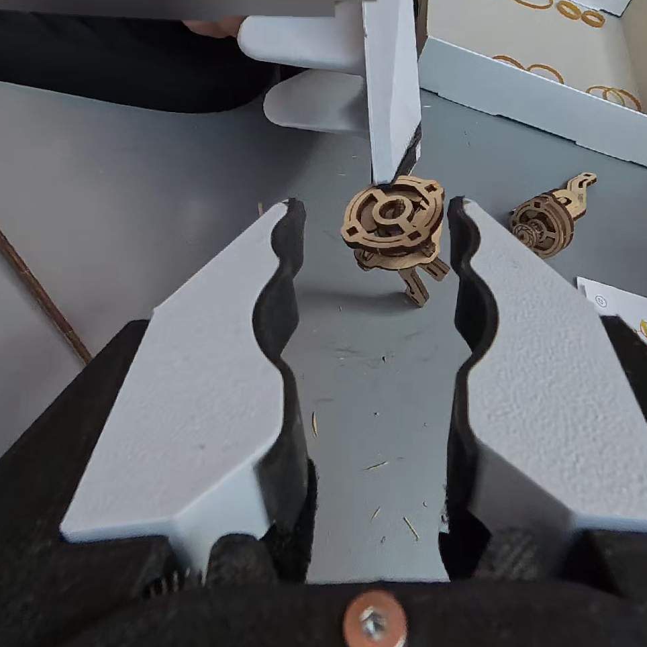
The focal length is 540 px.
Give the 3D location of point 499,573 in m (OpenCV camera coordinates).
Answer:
(0.019, 0.026, 0.060)

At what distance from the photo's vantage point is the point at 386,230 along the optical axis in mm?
152

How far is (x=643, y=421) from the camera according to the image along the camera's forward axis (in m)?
0.072

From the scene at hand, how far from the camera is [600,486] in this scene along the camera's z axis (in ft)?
0.217

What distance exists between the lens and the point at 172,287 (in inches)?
8.38

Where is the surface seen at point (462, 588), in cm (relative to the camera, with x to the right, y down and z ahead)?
(1.4, 2.5, 5.6)

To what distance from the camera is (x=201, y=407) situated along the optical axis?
8.2cm

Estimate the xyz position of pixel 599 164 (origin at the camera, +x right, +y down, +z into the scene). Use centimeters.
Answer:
(17.0, -9.8, 29.9)

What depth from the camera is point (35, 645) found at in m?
0.061

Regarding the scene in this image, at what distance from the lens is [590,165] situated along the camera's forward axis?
0.977ft

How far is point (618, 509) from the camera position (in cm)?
6.4

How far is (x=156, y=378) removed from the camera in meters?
0.087

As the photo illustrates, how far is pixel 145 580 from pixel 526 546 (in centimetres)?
4.1
